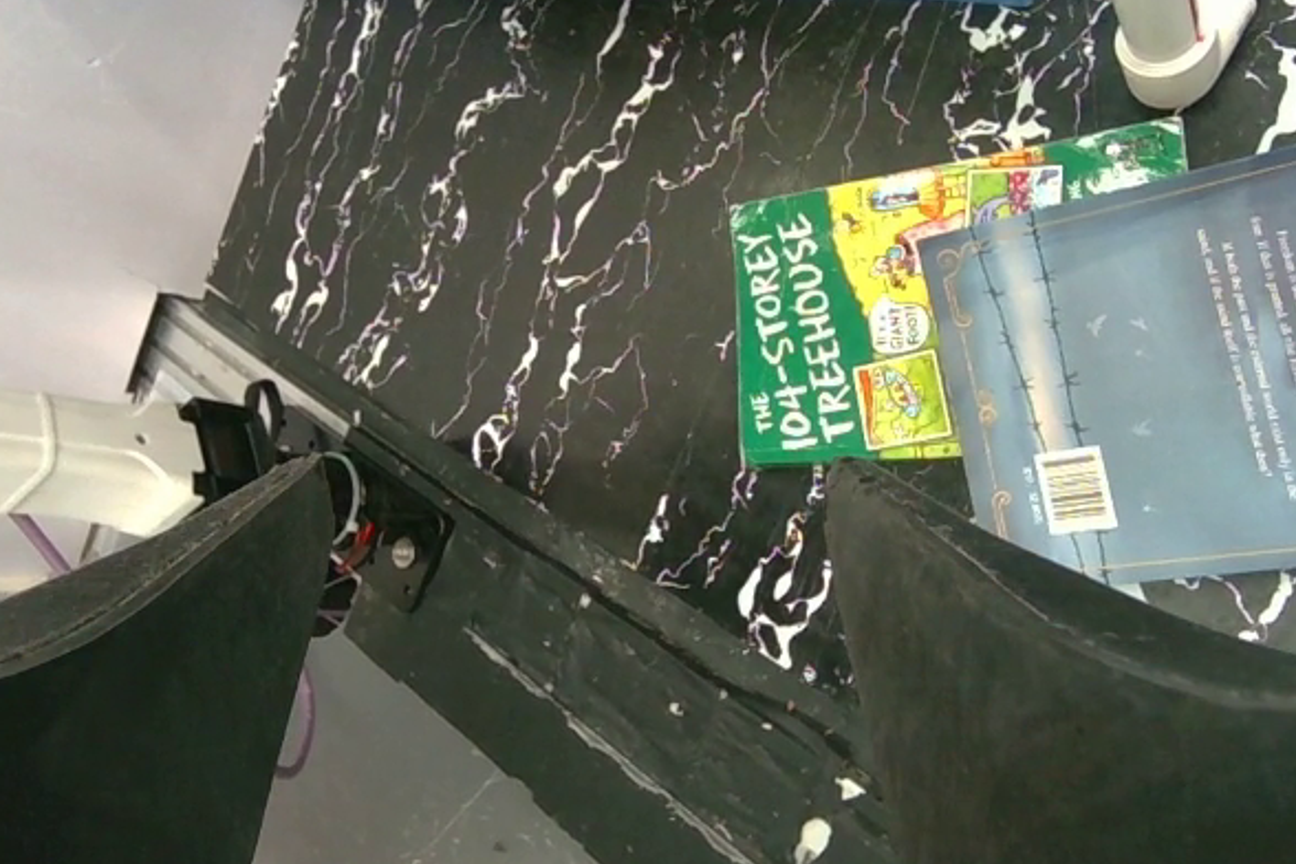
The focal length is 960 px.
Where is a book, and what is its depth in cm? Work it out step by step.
Pixel: (1230, 333)
Endpoints: (1221, 168), (1258, 569)
Size in the image = √((1258 − 1221)² + (569 − 168)²) = 403 px
True size ≈ 14.3 cm
Distance from the camera = focal length × true size ÷ size in the image = 960 × 14.3 ÷ 403 = 34.1 cm
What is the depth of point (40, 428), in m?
0.47
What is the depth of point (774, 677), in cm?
46.7
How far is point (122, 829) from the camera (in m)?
0.08
